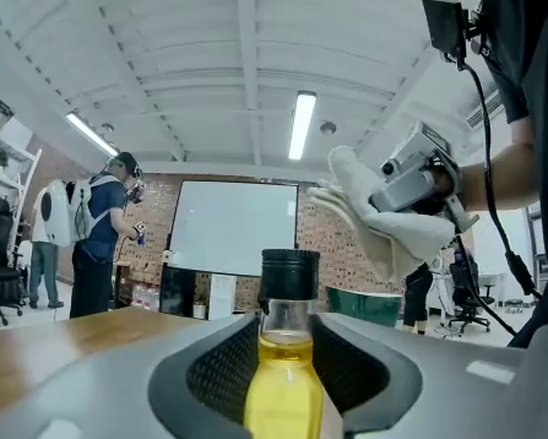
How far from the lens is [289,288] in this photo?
86 millimetres

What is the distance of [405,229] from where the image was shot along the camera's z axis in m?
0.142

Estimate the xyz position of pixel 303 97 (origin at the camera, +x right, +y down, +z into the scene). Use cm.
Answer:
(26.7, -117.4, 158.5)

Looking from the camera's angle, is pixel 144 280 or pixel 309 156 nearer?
pixel 144 280

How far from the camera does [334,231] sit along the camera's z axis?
10.185 ft

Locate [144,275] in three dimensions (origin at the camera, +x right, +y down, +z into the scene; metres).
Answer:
(-1.945, 0.813, 2.408)

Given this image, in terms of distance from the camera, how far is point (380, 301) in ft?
7.525

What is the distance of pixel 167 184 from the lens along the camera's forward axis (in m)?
3.201

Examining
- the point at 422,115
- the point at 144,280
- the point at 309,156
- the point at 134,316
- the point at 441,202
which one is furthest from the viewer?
the point at 309,156

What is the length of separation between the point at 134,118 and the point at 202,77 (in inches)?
58.91

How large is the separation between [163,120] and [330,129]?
8.152ft

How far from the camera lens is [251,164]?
11.196ft

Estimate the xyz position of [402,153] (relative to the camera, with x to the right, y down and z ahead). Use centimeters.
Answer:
(18.2, -9.6, 22.2)

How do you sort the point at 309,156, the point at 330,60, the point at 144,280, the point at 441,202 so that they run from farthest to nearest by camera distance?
the point at 309,156, the point at 144,280, the point at 330,60, the point at 441,202

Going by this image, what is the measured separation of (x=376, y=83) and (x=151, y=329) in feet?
8.821

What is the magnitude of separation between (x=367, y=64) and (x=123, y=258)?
446.6 centimetres

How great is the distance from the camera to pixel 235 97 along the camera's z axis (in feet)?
7.059

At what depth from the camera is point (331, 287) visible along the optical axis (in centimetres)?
281.8

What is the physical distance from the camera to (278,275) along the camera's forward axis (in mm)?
88

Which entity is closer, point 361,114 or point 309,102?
point 309,102

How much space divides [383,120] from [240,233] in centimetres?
232.8

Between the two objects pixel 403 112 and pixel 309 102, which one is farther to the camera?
pixel 403 112

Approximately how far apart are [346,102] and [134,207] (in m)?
3.853
